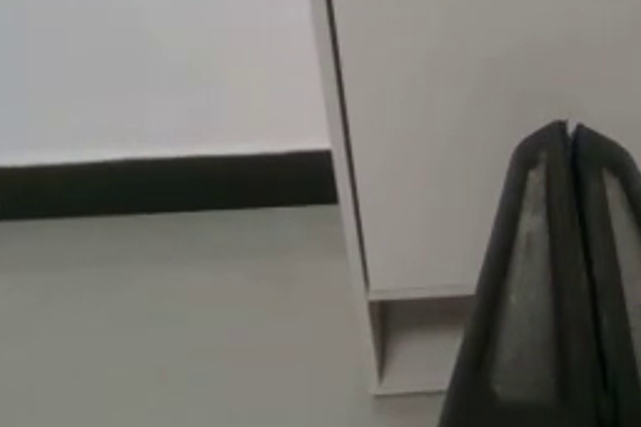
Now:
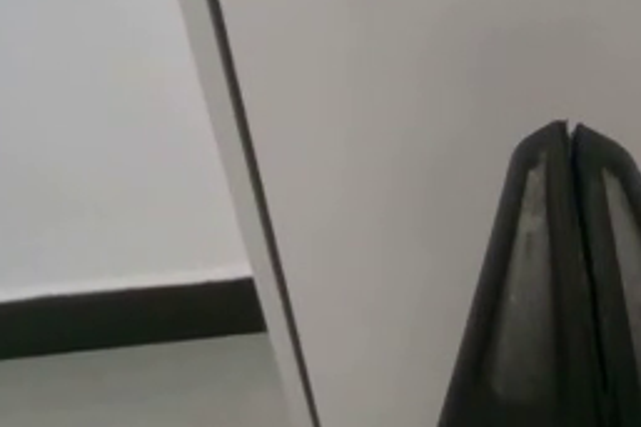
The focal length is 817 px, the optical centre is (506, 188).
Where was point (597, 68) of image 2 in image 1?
out of view
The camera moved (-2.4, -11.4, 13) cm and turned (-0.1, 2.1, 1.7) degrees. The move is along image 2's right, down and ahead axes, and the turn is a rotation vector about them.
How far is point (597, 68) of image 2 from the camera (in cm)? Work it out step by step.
In image 1: out of view, so can't triangulate
Estimated depth ≈ 33.7 cm
